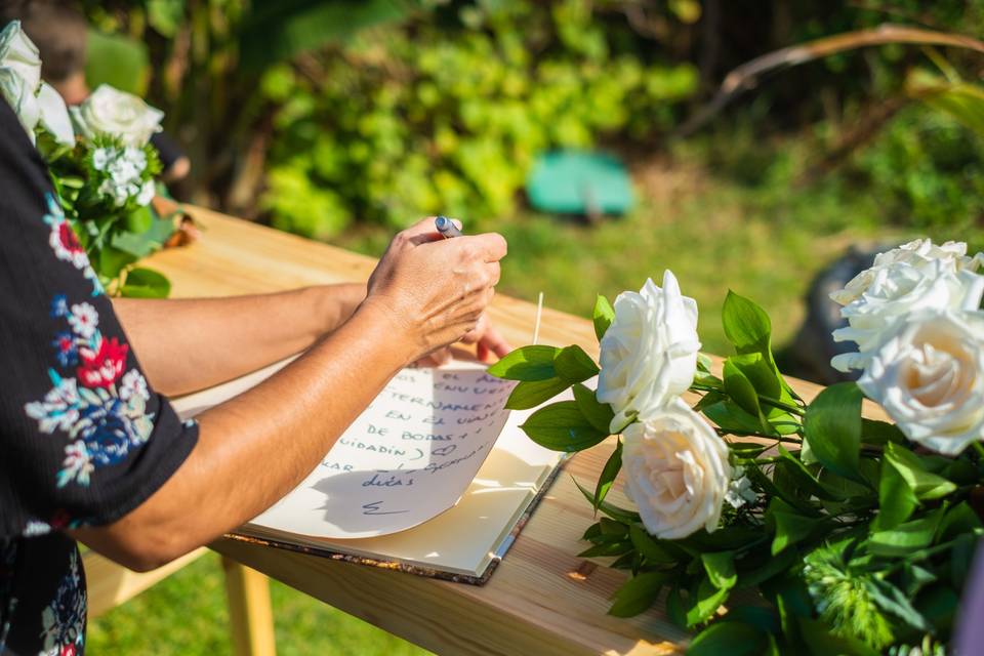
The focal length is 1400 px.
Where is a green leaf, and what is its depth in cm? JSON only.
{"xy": [835, 428], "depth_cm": 83.0}
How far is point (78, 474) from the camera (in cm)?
81.5
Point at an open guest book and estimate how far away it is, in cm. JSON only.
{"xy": [410, 478], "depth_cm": 101.3}
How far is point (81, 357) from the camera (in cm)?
81.8
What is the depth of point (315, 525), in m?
0.969
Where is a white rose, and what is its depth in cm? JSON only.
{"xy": [649, 351], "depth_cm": 84.3}
